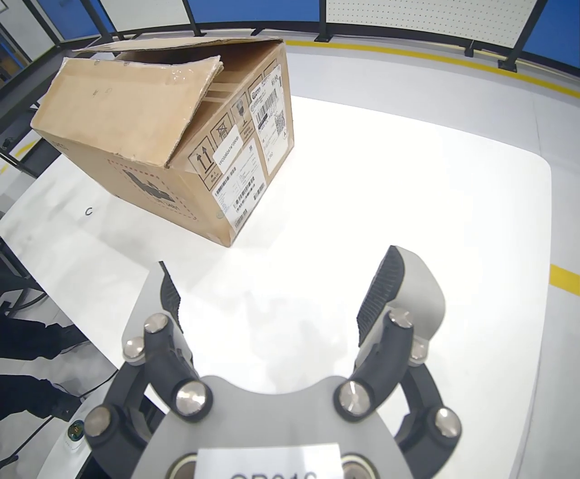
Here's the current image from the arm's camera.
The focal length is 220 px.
- How far are the spot at column 281, row 118 and the spot at column 118, row 203 from each other (cm)?
- Approximately 33.7 cm.
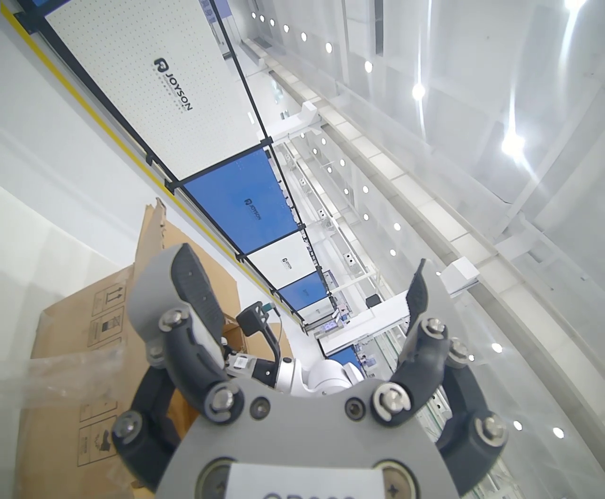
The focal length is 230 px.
- How far are the spot at column 549, row 344 and the spot at column 150, row 169 from each other (cm)?
- Approximately 658.9 cm.
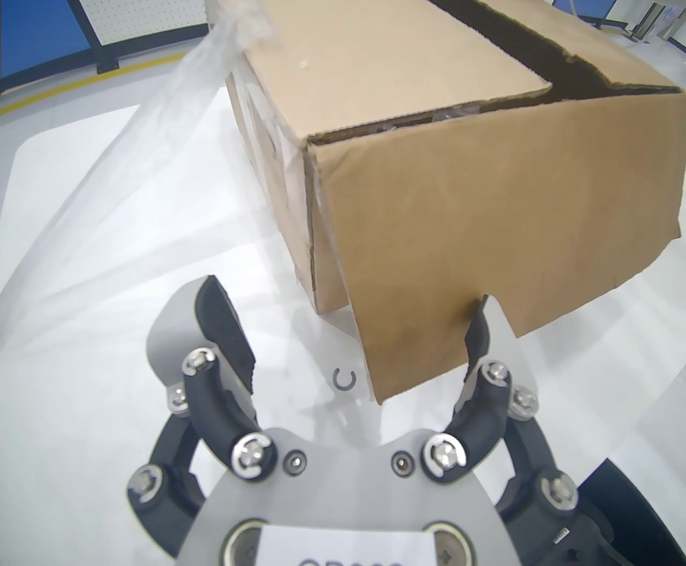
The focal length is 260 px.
- How far are the spot at column 503, row 288 and the spot at column 507, row 496 from each other (cm)?
- Approximately 9.6 cm.
